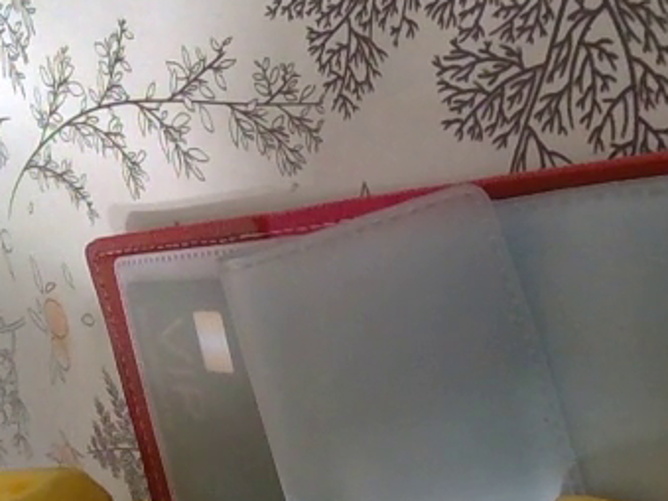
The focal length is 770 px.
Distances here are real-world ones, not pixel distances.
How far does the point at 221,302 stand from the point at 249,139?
27 mm

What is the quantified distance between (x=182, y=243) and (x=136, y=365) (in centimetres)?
3.3

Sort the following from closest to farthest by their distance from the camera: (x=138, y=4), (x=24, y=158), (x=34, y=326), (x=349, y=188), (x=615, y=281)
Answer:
(x=615, y=281)
(x=349, y=188)
(x=138, y=4)
(x=24, y=158)
(x=34, y=326)

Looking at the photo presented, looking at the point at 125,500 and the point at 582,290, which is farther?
the point at 125,500

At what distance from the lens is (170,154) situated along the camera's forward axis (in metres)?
0.15

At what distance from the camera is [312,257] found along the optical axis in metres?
0.09

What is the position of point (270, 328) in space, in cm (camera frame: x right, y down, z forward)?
(-0.8, 1.0, 9.7)

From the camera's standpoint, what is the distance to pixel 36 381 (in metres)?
0.23

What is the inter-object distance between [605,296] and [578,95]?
0.074 ft

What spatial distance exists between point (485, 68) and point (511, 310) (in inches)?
1.15

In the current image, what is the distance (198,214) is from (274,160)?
0.03 meters

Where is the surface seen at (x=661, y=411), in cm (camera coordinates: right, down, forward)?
(3.5, 1.7, 8.1)

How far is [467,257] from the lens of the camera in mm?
88

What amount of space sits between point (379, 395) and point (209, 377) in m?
0.05

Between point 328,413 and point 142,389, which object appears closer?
point 328,413

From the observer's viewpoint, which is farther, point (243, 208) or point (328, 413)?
point (243, 208)

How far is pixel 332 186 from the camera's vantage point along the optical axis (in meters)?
0.12

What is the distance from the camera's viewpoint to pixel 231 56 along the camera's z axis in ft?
0.42

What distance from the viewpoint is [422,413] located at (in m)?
0.09

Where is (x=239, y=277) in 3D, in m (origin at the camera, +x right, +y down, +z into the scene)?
(-0.012, 0.003, 0.099)

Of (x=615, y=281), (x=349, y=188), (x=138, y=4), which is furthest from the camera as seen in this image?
(x=138, y=4)

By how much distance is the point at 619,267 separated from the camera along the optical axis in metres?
0.08

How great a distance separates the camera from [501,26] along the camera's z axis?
0.09m
